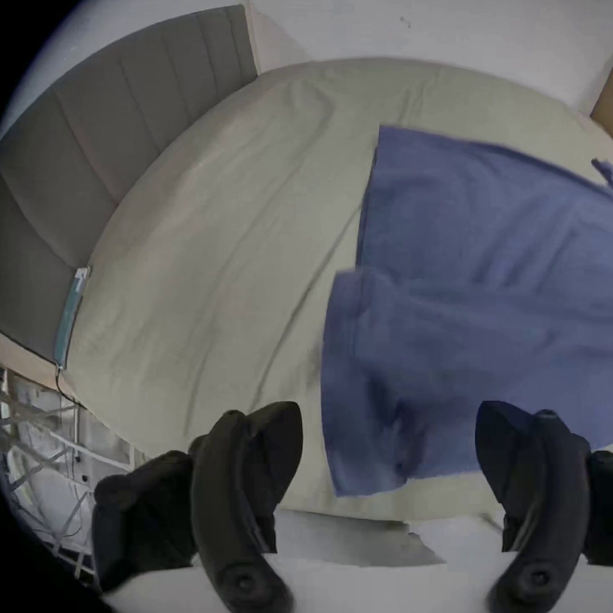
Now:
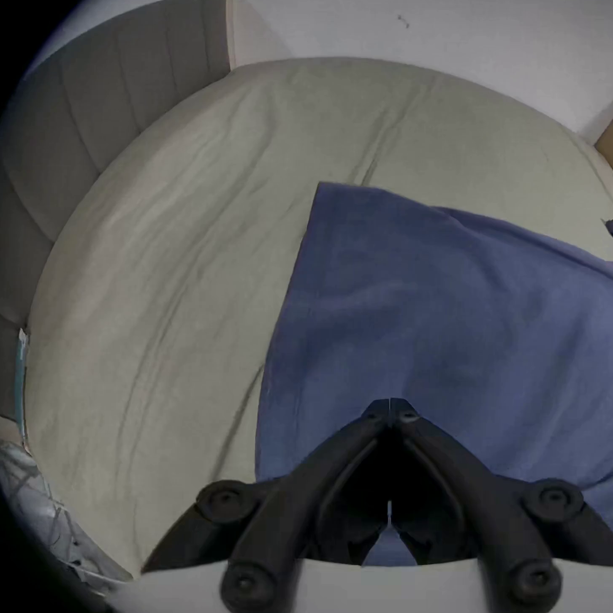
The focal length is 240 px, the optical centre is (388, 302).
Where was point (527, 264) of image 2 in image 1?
[524, 170]
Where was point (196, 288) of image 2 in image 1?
[304, 175]
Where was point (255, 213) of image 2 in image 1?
[339, 141]
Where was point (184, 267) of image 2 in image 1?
[291, 167]
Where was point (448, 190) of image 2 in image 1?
[463, 132]
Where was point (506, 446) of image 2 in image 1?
[533, 257]
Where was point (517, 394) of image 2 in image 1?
[532, 230]
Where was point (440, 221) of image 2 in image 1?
[461, 145]
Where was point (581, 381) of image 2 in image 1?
[582, 238]
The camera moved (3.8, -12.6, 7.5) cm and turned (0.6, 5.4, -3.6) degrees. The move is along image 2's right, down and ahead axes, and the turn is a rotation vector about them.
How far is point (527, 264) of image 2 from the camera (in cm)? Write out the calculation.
Same point in image 1: (524, 170)
Lens distortion: too large to triangulate
Estimated depth ≈ 19.7 cm
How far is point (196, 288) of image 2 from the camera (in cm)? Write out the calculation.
Same point in image 1: (304, 175)
Lens distortion: too large to triangulate
Estimated depth ≈ 13.6 cm
